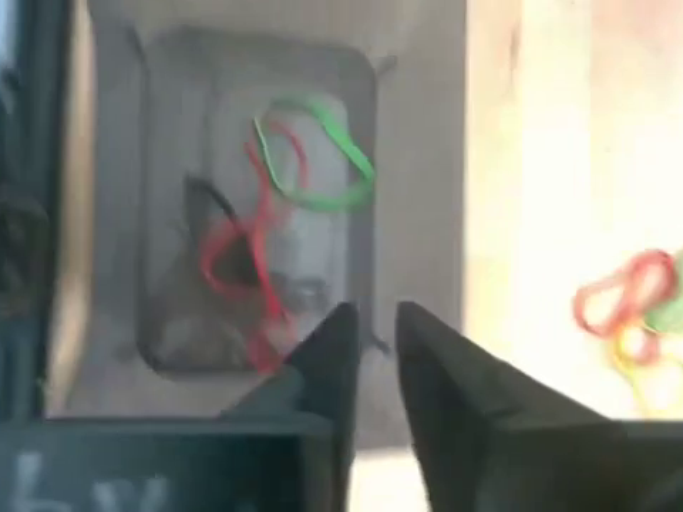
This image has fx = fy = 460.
d(the spot at [434, 70], the spot at [446, 179]) (cm)	6.0
proximity winner the spot at [639, 266] vs the spot at [286, 282]	spot at [286, 282]
more distant of the spot at [434, 70] / the spot at [468, 441]	spot at [434, 70]
